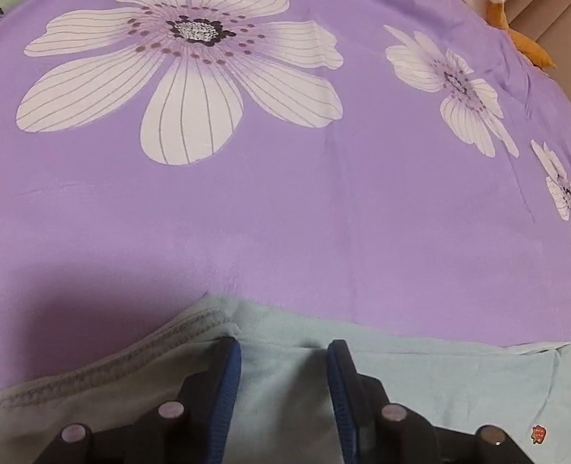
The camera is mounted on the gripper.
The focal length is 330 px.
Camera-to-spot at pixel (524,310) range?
208 mm.
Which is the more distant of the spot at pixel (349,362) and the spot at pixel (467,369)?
The spot at pixel (467,369).
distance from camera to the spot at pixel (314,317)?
132 mm.
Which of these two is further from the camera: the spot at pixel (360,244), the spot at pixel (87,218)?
The spot at pixel (360,244).
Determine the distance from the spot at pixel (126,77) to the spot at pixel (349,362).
183 mm.
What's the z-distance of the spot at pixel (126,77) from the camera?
160 mm.
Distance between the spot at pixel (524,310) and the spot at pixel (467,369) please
107 mm.
